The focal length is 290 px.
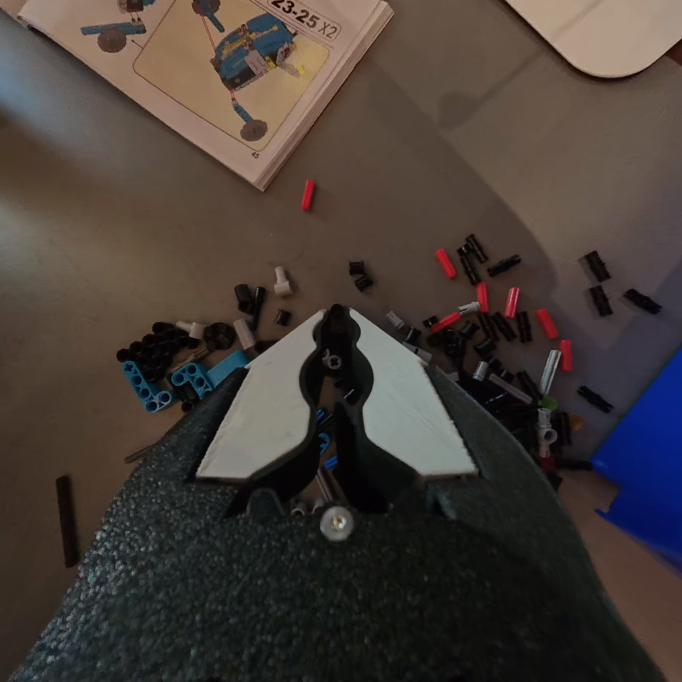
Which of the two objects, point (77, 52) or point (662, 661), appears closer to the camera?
point (662, 661)

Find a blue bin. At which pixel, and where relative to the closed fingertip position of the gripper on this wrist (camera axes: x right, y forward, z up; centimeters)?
(649, 454), offset (12.9, -3.4, -6.2)

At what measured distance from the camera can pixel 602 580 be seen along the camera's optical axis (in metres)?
0.144

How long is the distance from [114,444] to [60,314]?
81mm

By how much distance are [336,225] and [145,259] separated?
0.364 feet

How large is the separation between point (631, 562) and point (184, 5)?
0.378m

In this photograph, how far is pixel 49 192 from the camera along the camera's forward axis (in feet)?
0.554

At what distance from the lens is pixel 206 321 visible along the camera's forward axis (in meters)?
0.160

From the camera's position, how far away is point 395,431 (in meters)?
0.073

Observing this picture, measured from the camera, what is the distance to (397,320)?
0.149 m

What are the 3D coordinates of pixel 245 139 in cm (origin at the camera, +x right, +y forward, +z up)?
(-5.3, 16.1, 11.4)

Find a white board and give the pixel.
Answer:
(597, 33)

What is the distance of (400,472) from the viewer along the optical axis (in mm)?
65

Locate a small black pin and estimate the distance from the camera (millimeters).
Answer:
(363,283), 151 millimeters

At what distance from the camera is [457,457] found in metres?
0.067

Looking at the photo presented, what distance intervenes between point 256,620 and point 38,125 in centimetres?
27.2

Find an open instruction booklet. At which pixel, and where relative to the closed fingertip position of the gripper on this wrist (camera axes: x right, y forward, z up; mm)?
(221,74), offset (-67, 11, 137)

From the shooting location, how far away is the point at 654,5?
0.495 ft

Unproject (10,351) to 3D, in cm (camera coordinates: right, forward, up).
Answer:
(-19.1, 16.5, -0.6)

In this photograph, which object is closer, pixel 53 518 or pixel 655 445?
pixel 655 445

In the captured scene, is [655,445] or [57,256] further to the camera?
[57,256]
